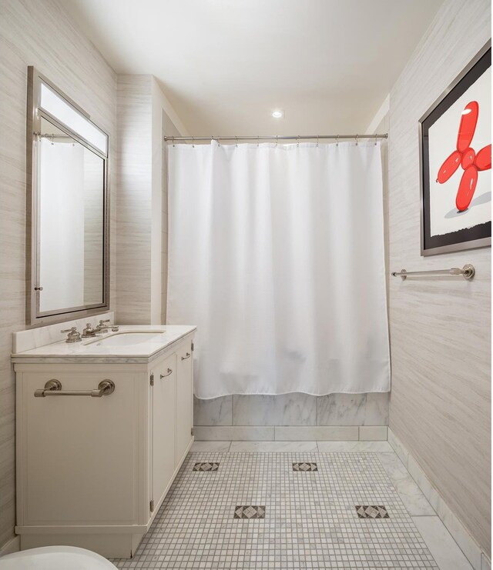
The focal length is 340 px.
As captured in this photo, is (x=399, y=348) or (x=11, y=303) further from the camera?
(x=399, y=348)

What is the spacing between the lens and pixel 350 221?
2285 millimetres

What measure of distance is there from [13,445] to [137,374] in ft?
1.88

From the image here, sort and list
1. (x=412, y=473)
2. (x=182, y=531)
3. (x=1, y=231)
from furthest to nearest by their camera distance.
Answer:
(x=412, y=473) → (x=182, y=531) → (x=1, y=231)

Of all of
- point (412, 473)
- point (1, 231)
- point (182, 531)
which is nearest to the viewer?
point (1, 231)

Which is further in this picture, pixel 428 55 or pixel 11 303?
pixel 428 55

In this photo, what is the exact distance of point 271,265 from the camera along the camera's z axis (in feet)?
7.53

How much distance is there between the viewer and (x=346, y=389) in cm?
230

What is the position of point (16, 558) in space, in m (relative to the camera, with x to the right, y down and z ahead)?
(-0.61, 0.73, 0.90)

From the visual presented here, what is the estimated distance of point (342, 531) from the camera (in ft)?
4.99

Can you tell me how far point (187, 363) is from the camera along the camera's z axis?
6.51ft

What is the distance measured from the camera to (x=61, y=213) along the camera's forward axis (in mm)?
1641

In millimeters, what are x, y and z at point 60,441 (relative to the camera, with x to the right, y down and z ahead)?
(-737, 623, 1341)

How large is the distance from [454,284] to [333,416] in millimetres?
1321

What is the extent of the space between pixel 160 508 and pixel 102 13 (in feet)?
8.12

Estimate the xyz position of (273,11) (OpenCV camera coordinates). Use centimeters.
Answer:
(13, -132, 162)

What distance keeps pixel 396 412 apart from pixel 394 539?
0.87 metres

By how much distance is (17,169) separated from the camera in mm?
1356

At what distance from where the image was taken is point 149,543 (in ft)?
4.80

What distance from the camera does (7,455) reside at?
4.33 ft

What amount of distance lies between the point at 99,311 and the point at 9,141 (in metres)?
0.99

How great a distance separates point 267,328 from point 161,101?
172cm

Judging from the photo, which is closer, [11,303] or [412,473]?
[11,303]
